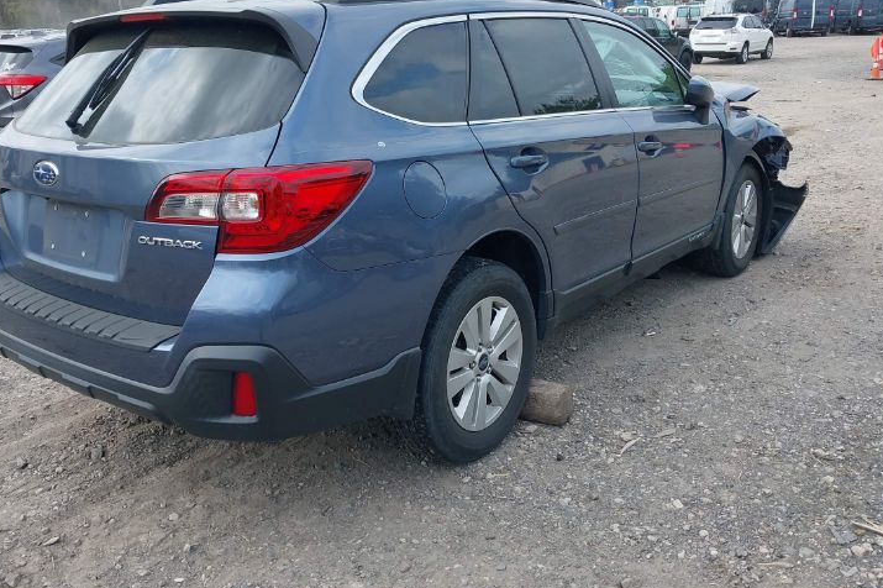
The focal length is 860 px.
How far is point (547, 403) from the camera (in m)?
3.75
